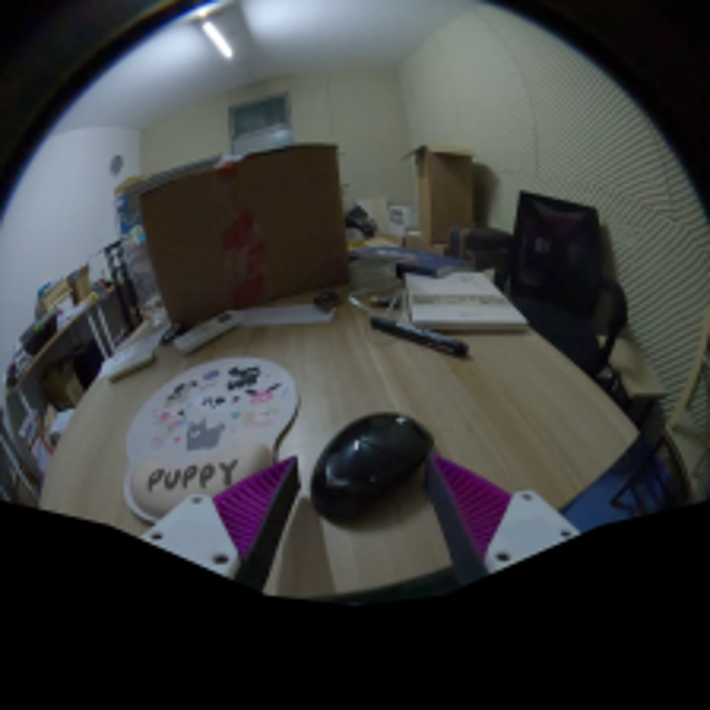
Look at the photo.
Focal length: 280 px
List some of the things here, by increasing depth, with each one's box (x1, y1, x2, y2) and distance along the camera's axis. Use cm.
- black computer mouse: [311, 412, 434, 523], 17.9 cm
- black pen: [371, 317, 469, 358], 34.7 cm
- white remote control: [174, 311, 244, 355], 42.2 cm
- white book: [406, 273, 526, 330], 42.7 cm
- white book: [98, 330, 165, 380], 44.0 cm
- brown cardboard box: [139, 146, 349, 326], 48.0 cm
- black office chair: [494, 193, 628, 387], 102.3 cm
- brown cardboard box: [406, 146, 475, 244], 170.4 cm

